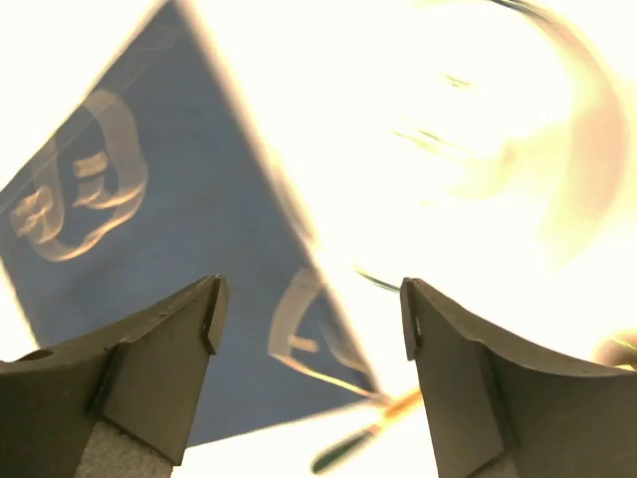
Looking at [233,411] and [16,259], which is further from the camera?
[16,259]

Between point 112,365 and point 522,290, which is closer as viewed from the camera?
point 112,365

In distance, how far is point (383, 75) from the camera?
25.2 cm

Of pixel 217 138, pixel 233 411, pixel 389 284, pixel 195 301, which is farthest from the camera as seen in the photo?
pixel 233 411

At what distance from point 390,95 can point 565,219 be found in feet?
0.424

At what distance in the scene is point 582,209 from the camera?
0.216m

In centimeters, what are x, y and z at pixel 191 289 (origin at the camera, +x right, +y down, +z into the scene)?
(-4.4, 1.7, 12.7)

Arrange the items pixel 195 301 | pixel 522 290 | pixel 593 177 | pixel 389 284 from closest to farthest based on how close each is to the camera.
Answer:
1. pixel 195 301
2. pixel 593 177
3. pixel 522 290
4. pixel 389 284

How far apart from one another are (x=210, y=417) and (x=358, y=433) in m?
0.162

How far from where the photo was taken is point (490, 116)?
0.746 feet

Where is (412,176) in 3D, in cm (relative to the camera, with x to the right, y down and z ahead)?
(5.5, -3.9, 25.4)

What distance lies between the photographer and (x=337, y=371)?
310 mm

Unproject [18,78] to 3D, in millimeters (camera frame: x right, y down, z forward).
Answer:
(-343, -175, 429)

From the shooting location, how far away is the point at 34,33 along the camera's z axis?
40.2 centimetres

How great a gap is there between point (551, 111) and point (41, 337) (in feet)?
2.028

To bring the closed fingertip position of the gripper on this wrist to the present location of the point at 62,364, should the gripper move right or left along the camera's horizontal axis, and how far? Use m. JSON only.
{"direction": "left", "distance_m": 0.040}

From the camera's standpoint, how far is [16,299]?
522mm

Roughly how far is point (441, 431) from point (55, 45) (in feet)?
1.598

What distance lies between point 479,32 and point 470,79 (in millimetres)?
26

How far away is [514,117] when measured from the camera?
0.222 meters

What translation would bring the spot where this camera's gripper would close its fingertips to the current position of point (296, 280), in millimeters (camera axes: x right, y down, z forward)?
(-19, 16, 163)

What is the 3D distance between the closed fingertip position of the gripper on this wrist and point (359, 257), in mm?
137

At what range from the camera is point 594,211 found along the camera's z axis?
21.4cm

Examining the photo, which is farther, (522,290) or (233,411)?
(233,411)

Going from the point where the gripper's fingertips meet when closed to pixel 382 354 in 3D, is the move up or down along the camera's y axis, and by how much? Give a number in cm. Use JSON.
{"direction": "down", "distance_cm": 6.9}

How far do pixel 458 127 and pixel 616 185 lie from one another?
0.295 feet

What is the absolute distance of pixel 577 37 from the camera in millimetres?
203
